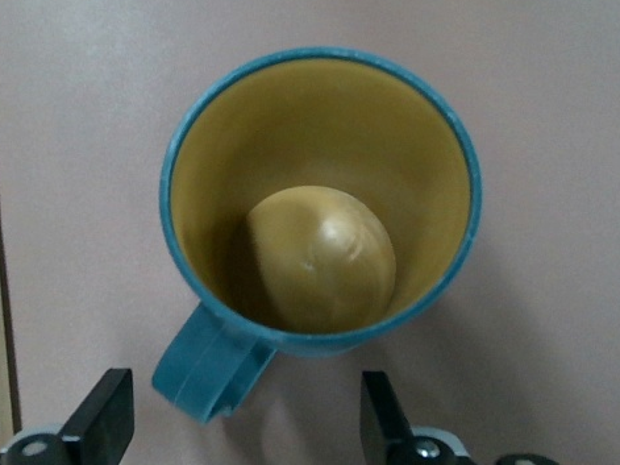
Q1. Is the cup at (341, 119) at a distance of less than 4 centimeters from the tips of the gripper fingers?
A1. no

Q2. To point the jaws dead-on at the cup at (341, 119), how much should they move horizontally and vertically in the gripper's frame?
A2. 3.1 centimeters to the right, 8.7 centimeters up

